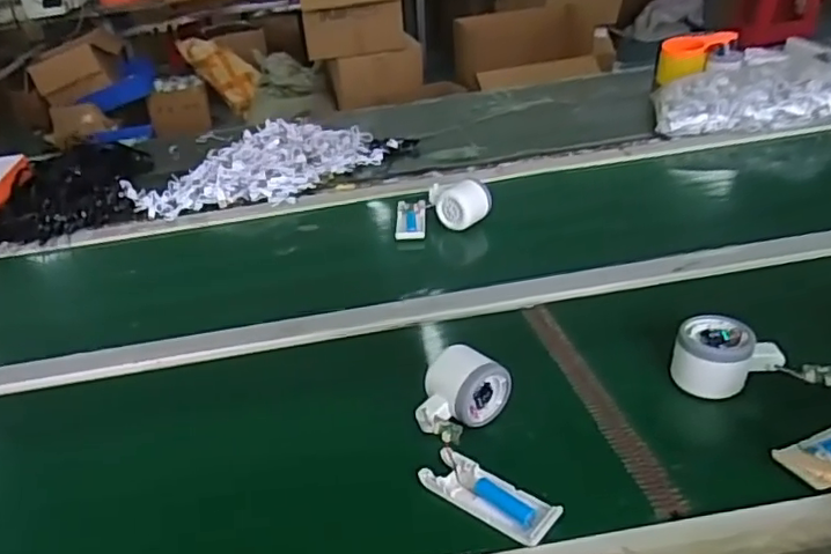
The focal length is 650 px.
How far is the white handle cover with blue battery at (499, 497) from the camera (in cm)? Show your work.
Opposite edges: (422, 468), (547, 533)
Actual span ≈ 10.8 cm
Span in pixels = sqrt((547 - 422)^2 + (533 - 468)^2) = 141 px
Depth = focal length * actual span / span in pixels = 650 * 10.8 / 141 = 49.8 cm
